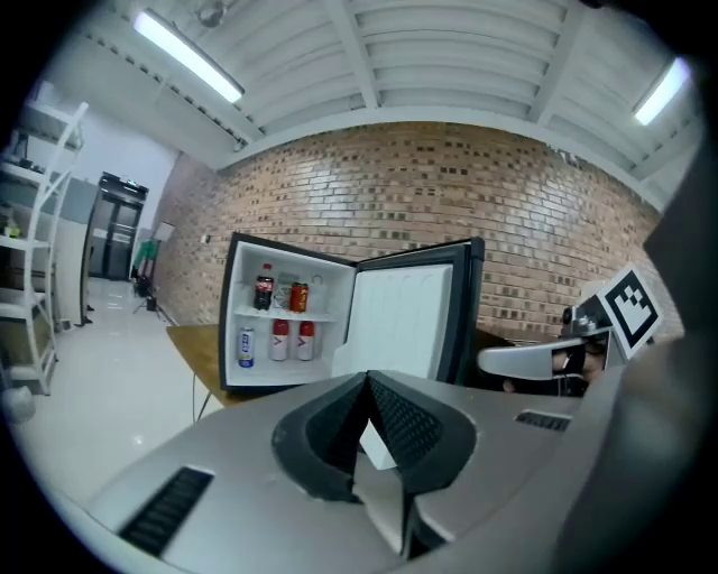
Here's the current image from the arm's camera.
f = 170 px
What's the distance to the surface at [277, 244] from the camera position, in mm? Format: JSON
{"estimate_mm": 467}
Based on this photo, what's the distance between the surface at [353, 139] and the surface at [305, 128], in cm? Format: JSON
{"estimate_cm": 65.3}
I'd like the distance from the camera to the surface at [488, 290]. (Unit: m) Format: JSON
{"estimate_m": 0.804}
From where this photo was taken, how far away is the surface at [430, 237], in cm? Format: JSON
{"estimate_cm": 92.0}
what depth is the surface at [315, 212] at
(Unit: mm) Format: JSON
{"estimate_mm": 1152}
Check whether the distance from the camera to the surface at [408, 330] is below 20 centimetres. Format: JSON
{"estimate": false}
